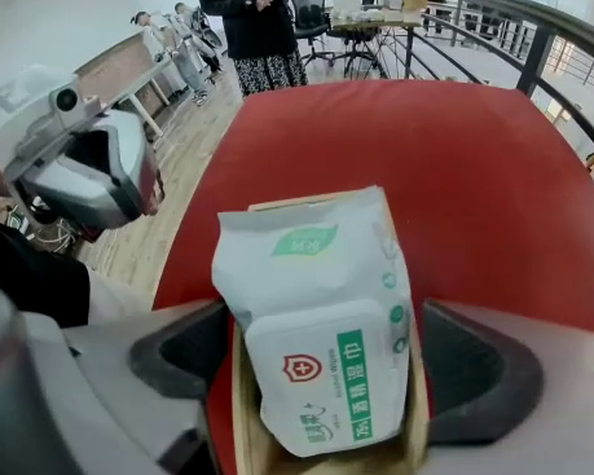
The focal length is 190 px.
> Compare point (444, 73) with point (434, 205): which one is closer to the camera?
Point (434, 205).
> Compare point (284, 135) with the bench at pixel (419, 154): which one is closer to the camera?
The bench at pixel (419, 154).
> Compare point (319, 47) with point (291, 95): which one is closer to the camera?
Point (291, 95).
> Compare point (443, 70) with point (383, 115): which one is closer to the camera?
Point (383, 115).
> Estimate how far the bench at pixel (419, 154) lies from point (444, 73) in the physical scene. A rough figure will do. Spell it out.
Two hundred seventy-eight centimetres.
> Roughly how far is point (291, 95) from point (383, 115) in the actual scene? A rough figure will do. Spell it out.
Twenty-four centimetres.
